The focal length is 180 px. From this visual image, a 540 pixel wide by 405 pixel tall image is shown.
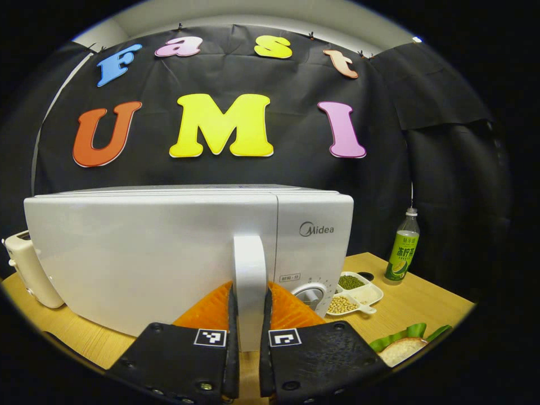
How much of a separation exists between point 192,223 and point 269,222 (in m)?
0.056

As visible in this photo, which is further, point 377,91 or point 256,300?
point 377,91

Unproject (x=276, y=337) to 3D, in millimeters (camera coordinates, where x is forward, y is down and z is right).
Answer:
(62, 71, 5)

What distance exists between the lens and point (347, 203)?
0.143 m

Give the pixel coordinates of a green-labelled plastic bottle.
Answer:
(403,247)

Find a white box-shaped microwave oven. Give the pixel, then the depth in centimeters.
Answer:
[147,247], 10.9 centimeters

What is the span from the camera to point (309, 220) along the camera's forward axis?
0.136 metres

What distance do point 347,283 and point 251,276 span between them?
1.097 ft

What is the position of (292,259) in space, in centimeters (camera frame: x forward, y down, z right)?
(13.7, 5.1, 1.9)

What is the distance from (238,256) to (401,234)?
35.6 cm

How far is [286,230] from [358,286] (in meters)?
0.323

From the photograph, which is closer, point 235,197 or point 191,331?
point 191,331

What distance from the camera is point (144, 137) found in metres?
0.443

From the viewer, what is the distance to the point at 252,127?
0.532 meters

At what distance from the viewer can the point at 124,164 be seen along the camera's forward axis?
1.395 ft

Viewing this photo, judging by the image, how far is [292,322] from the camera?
8.2 centimetres

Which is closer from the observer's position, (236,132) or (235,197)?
(235,197)

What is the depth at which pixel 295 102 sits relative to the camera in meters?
0.563

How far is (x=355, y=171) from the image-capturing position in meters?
0.604
